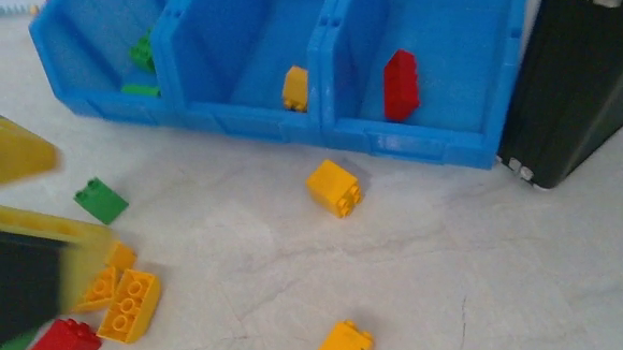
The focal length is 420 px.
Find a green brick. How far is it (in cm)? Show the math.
Location: (97, 197)
Opposite edges: (91, 213), (110, 189)
Size in pixels = sqrt((110 - 91)**2 + (213 - 189)**2) = 31 px
Physical size ~ 3.1 cm
Depth = focal length * physical size / size in pixels = 420 * 3.1 / 31 = 42.0 cm
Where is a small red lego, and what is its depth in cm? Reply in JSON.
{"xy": [70, 344], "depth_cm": 35.8}
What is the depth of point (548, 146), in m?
0.319
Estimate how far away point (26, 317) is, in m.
0.166
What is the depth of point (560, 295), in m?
0.342
